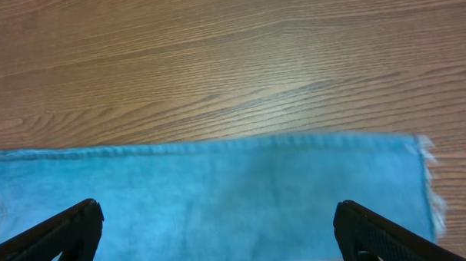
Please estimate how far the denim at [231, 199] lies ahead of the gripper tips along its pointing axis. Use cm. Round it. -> 22 centimeters in the pointing direction.
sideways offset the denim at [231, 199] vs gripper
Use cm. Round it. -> 2 centimeters to the right, roughly.
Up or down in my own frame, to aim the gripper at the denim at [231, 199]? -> Move the gripper down.
